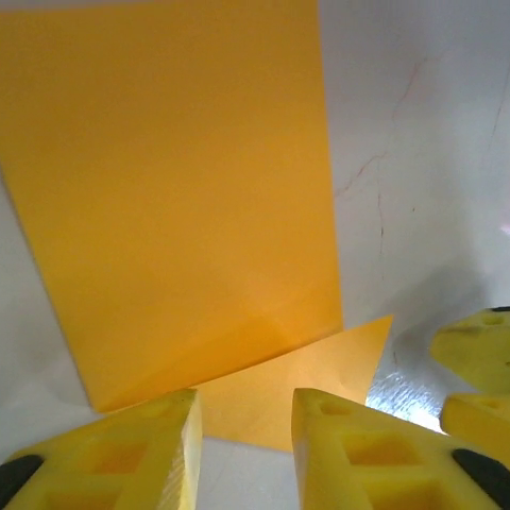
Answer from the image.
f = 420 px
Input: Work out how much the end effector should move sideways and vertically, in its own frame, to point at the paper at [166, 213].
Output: Left 2.3 centimeters; up 3.1 centimeters
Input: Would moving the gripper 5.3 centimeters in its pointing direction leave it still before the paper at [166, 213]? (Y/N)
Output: N
